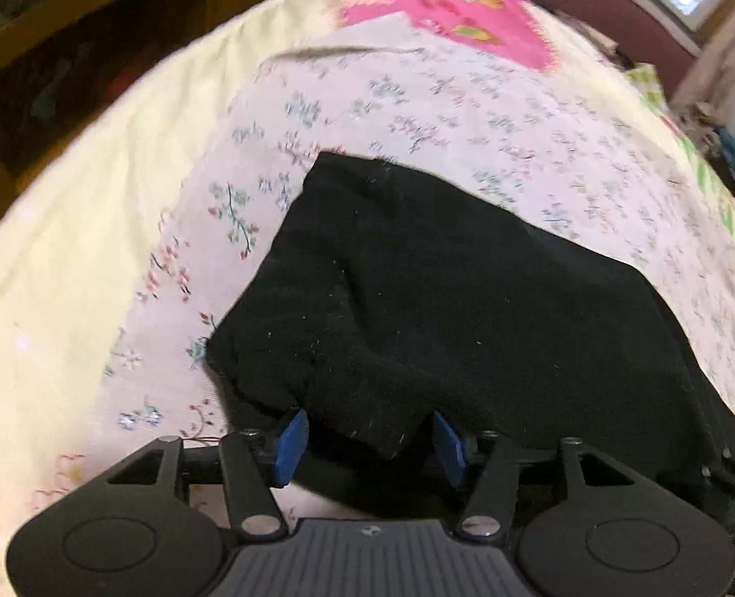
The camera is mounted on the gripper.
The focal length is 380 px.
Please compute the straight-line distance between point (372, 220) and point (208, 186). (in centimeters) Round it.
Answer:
11cm
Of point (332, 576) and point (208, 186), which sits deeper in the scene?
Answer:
point (208, 186)
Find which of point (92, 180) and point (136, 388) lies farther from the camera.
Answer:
point (92, 180)
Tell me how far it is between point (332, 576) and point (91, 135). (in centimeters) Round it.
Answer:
28cm
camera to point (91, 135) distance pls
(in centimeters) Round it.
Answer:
19cm
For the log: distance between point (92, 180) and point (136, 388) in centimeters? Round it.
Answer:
14cm
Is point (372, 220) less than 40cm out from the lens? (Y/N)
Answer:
Y
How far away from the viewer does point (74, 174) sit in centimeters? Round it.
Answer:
18cm
